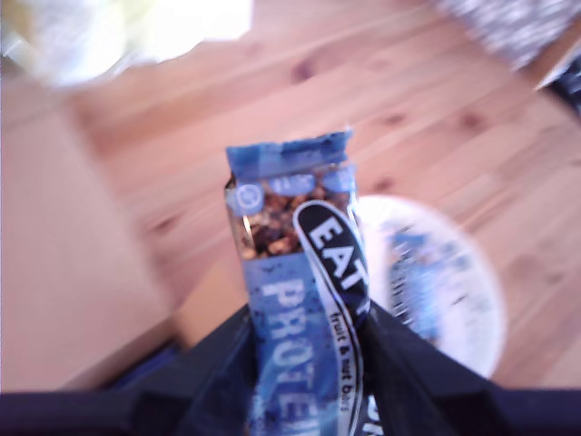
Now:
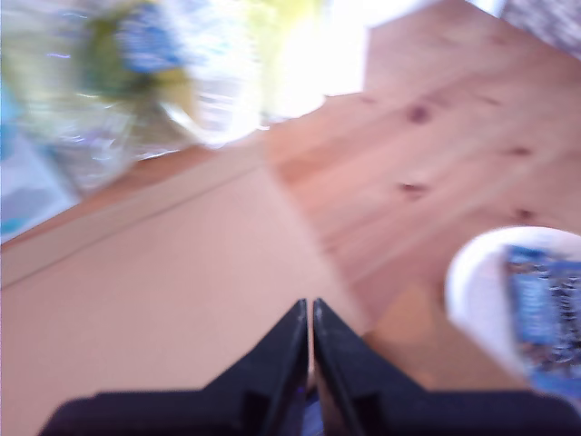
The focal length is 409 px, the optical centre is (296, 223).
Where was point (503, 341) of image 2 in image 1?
hidden
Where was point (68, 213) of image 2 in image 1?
out of view
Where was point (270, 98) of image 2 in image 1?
[132, 34]
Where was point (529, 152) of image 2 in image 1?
[402, 120]
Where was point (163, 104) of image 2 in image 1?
out of view
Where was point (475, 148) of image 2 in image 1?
[352, 112]
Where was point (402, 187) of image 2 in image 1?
hidden
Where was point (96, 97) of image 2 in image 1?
out of view
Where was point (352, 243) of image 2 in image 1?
[208, 206]
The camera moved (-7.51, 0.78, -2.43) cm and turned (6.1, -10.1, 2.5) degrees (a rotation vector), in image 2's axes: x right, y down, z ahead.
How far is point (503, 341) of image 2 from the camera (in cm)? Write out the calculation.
Match in image 1: hidden, so can't triangulate
Depth: about 36.7 cm
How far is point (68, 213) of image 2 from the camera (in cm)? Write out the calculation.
Match in image 1: out of view, so can't triangulate
Depth: about 47.8 cm
